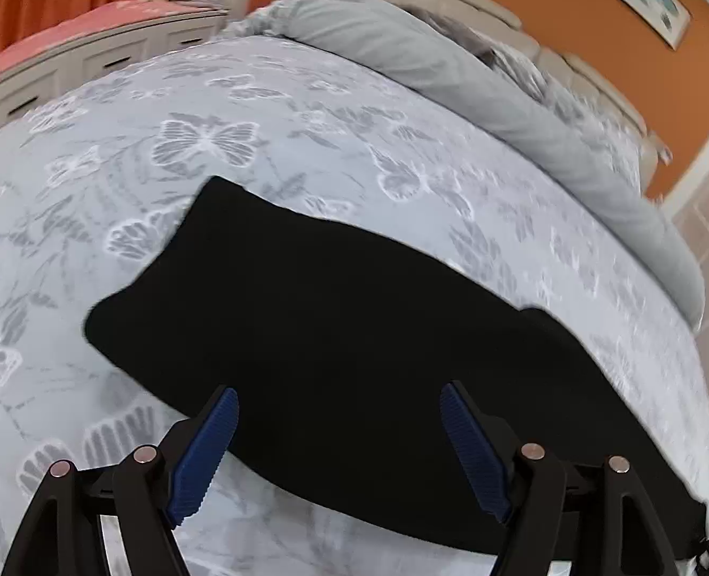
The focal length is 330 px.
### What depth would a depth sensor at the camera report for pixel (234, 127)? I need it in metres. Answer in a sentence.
The camera is 0.352 metres from pixel (234, 127).

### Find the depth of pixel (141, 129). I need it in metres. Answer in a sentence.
It's roughly 0.297 metres from the lens.

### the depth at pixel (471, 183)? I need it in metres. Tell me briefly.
Looks like 0.468 metres.

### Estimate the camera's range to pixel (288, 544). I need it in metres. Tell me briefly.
Estimated at 0.136 metres.

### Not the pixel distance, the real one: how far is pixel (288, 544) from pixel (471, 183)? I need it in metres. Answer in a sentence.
That's roughly 0.496 metres.

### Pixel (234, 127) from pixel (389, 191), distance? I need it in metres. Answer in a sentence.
The distance is about 0.207 metres.

